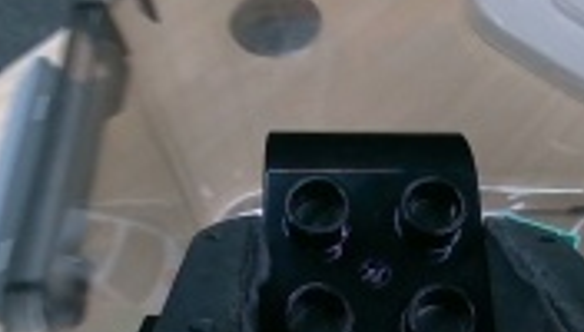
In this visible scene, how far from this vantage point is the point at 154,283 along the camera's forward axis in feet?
0.843

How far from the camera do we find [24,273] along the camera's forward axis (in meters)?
0.172

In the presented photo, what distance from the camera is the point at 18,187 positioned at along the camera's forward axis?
197 millimetres

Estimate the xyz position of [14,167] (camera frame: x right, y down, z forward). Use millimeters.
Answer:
(-79, 1, 208)

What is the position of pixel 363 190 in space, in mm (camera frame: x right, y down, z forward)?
(11, 4, 114)

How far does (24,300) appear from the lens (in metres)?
0.168

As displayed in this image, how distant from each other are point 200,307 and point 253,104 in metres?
0.214

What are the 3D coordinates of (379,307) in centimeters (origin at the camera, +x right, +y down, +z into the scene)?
(1.2, 2.0, 10.0)

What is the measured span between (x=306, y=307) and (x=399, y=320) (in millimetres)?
13

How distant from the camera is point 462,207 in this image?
106 millimetres

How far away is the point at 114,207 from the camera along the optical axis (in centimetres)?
22.6

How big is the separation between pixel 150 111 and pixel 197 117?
0.026 meters

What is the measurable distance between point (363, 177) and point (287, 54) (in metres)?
0.163

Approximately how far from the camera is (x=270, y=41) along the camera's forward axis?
26.7 centimetres

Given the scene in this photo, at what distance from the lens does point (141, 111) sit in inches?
9.97

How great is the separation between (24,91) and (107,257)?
6.0 centimetres

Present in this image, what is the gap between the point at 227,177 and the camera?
1.046ft
